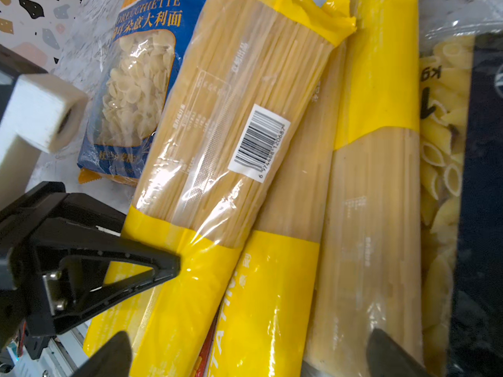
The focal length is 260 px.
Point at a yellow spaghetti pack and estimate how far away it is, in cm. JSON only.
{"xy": [263, 42], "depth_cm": 15.6}
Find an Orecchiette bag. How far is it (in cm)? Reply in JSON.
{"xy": [161, 8], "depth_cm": 28.1}
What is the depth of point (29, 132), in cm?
12.2
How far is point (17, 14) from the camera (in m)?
0.531
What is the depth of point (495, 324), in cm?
9.9
